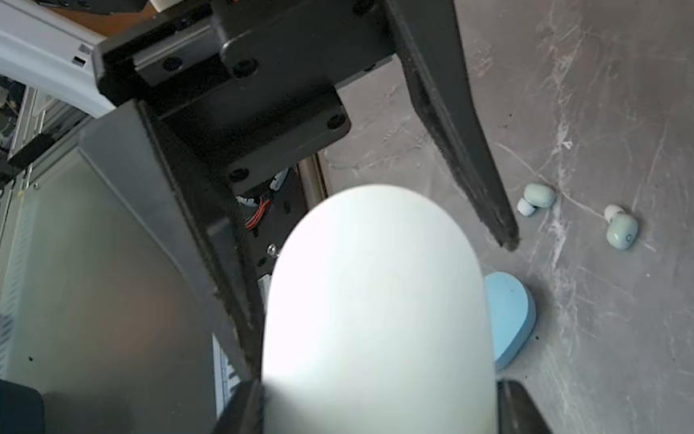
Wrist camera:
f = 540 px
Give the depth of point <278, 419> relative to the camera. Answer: Around 9.7 cm.
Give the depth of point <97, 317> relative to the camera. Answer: Around 65.4 cm.
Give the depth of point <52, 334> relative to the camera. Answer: Around 69.0 cm.
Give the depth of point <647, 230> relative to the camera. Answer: Around 33.9 cm.
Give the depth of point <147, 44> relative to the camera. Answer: Around 16.5 cm.
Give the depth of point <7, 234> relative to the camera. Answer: Around 86.7 cm.
